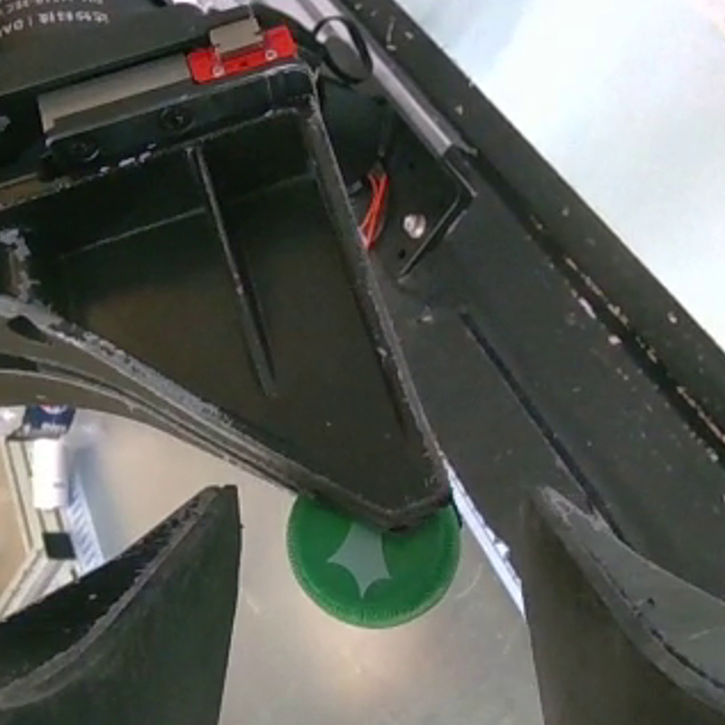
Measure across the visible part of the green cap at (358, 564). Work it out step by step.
Real size ≈ 2.8 cm
Endpoints: (290, 559), (455, 572)
Size in pixels = sqrt((455 - 290)^2 + (572 - 559)^2) = 166 px
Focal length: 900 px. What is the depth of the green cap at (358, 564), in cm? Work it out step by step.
Distance from the camera = focal length * real size / size in pixels = 900 * 2.8 / 166 = 15.2 cm
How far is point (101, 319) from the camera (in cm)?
17.0
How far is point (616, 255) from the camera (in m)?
0.45
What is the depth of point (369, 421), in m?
0.15
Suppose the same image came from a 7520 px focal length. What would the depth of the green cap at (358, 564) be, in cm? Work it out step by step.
Distance from the camera = focal length * real size / size in pixels = 7520 * 2.8 / 166 = 126.8 cm
